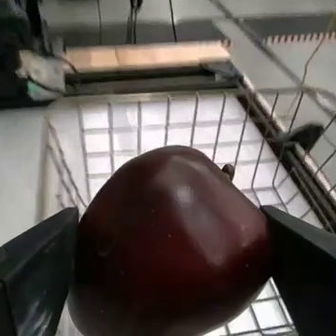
How far are the pincers' tips from the maroon fruit at (x=170, y=237)?
Answer:
2.5 centimetres
